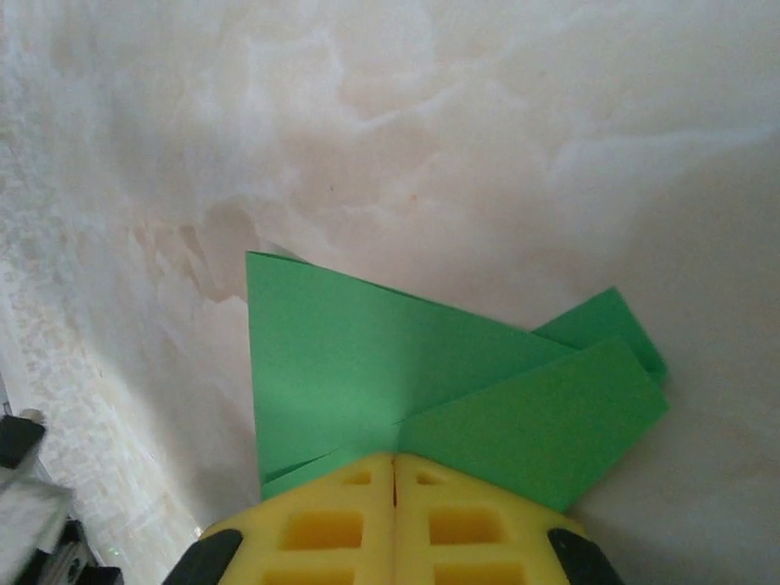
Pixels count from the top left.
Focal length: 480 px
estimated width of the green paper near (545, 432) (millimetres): 20
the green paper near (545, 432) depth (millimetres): 69
